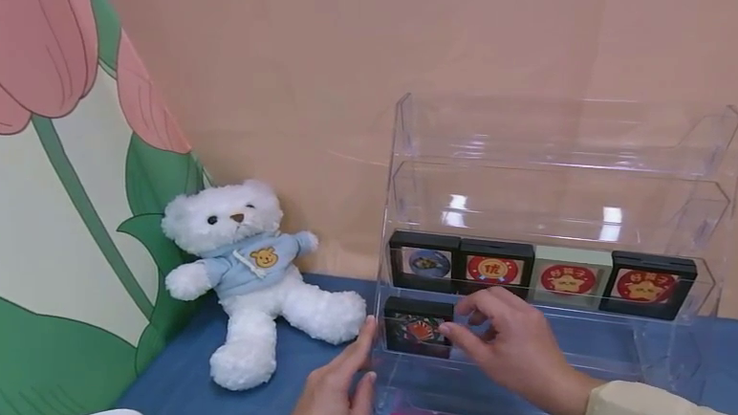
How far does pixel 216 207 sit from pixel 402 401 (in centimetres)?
36.1

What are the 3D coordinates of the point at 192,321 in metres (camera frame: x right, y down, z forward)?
(-0.254, 0.182, 0.667)

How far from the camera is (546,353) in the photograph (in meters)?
0.35

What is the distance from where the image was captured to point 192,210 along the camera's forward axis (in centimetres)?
61.8

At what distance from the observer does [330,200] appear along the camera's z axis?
2.248 ft

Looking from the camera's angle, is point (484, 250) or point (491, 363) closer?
point (491, 363)

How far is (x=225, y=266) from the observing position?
2.015ft

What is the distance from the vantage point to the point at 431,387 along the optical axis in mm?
543

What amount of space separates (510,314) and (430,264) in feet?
0.38

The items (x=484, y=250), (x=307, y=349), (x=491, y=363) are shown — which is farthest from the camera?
(x=307, y=349)

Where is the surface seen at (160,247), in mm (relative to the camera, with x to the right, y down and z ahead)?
(-275, 61, 628)

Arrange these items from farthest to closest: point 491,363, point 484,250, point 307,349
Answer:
point 307,349 > point 484,250 > point 491,363

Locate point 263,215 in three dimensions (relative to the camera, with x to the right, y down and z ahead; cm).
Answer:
(-14.3, 1.4, 63.9)

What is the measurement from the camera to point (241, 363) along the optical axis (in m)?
0.51

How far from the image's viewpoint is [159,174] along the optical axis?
24.83 inches

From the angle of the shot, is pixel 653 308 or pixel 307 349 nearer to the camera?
pixel 653 308

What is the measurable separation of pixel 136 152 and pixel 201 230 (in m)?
0.13

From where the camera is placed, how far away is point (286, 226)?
733 millimetres

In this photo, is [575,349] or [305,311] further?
[305,311]

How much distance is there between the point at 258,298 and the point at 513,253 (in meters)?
0.35

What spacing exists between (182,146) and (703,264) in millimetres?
642

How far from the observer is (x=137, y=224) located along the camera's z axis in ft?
1.96

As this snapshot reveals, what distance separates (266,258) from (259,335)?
0.12m
